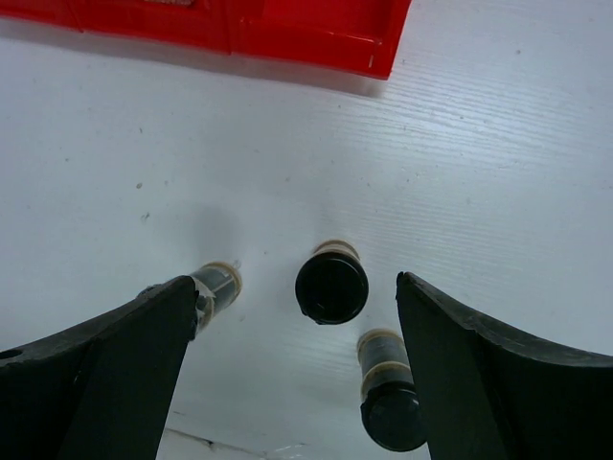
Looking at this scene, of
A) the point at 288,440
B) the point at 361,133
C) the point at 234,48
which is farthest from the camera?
the point at 288,440

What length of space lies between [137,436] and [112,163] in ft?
0.920

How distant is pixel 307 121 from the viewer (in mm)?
306

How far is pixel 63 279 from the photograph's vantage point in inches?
13.13

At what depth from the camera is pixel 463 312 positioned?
10.0 centimetres

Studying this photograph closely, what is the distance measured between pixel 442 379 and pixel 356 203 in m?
0.216

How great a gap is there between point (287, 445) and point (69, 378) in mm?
297

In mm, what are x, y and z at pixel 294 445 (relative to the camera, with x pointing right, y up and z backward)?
(-12, -182, -322)

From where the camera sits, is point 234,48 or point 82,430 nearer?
point 82,430

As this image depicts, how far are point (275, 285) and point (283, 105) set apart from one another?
14.7cm

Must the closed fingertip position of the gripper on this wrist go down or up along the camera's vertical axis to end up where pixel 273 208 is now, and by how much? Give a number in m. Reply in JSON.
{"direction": "up", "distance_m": 0.039}

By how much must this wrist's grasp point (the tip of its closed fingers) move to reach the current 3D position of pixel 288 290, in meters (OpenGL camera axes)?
(-0.011, -0.029, -0.166)

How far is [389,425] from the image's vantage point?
0.205m

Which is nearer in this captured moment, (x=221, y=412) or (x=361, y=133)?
(x=361, y=133)

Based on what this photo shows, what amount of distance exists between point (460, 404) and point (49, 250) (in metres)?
0.363

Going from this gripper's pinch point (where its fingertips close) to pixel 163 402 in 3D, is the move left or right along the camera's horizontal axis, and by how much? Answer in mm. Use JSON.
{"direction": "left", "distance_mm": 39}

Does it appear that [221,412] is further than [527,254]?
Yes

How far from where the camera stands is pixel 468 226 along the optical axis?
29.8 centimetres

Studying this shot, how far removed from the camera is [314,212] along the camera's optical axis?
0.309 m

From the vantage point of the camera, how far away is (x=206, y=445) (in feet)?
1.083

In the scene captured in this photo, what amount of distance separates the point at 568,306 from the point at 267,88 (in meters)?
0.295

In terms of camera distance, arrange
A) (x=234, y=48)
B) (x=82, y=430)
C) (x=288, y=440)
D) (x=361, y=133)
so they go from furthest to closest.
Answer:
(x=288, y=440) → (x=361, y=133) → (x=234, y=48) → (x=82, y=430)

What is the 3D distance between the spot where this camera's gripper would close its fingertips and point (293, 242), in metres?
0.163

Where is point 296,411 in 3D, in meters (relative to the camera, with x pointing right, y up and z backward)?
(-0.010, -0.152, -0.320)

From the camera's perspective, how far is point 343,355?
1.028 feet

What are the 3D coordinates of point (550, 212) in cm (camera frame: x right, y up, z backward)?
(18.8, 1.6, -29.2)

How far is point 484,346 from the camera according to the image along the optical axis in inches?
3.06
